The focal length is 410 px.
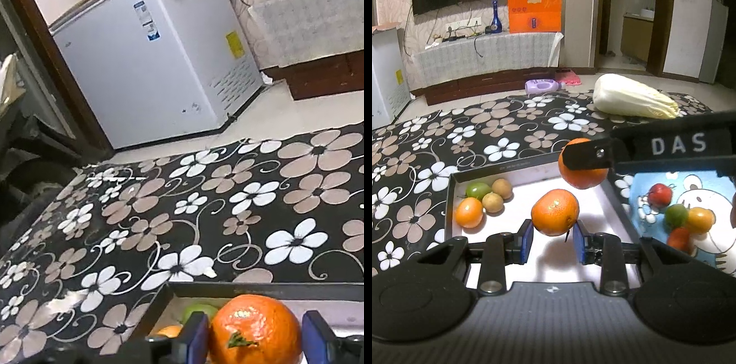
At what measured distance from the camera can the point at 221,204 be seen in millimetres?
460

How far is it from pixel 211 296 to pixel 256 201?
6.46 inches

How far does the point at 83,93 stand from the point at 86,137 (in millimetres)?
273

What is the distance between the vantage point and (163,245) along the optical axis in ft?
1.458

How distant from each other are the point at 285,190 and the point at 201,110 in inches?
60.76

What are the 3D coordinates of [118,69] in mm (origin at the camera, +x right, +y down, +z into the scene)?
(-335, -574, 2035)

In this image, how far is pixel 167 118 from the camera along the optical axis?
6.785 feet

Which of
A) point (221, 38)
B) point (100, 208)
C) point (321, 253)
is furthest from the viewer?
point (221, 38)

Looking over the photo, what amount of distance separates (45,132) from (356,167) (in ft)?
3.988

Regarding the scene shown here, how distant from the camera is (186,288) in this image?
30.2 cm

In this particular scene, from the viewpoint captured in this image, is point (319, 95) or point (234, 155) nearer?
point (234, 155)

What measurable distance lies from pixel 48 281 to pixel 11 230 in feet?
2.477

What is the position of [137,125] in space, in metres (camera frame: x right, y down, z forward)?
(-0.247, -0.306, 2.219)

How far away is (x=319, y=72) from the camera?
1.722 meters

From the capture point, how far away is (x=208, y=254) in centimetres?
39.1

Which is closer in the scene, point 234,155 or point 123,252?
point 123,252

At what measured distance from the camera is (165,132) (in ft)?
6.989

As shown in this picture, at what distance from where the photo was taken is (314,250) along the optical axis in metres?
0.322

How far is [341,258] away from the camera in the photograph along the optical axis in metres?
0.301

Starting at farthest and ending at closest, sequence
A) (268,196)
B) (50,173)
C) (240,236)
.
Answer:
(50,173) > (268,196) > (240,236)

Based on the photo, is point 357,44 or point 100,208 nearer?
point 100,208

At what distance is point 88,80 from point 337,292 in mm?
2168

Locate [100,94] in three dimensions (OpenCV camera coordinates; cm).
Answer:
(-45.7, -48.6, 221.6)
